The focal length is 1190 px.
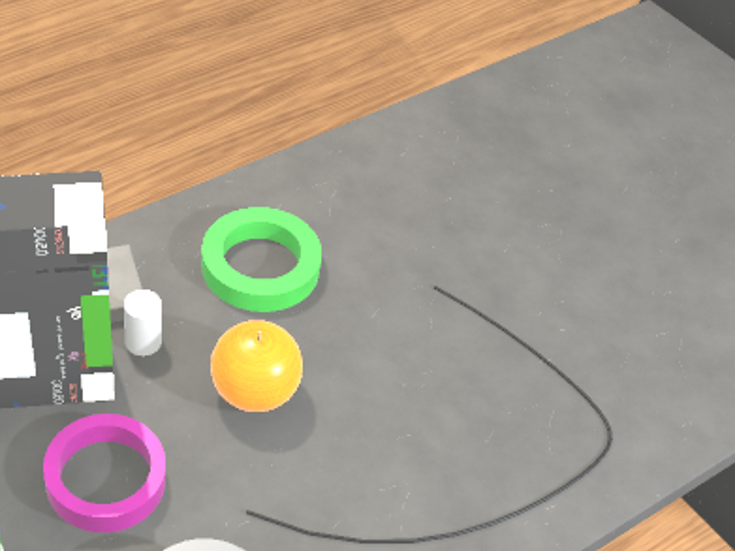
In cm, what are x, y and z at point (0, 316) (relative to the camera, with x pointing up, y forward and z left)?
(-3.3, 91.4, 29.0)

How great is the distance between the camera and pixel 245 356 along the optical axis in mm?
989

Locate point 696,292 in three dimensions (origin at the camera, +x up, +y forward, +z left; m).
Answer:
(-0.017, 1.204, -0.317)

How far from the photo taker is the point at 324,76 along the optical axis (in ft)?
8.008

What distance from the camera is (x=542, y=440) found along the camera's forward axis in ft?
3.476

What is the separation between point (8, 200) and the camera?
86.5 centimetres

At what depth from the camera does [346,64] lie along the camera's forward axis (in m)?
2.474

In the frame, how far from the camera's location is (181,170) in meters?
2.205

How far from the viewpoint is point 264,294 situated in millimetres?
1099

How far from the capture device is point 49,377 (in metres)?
0.983

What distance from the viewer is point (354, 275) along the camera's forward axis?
1.162 m
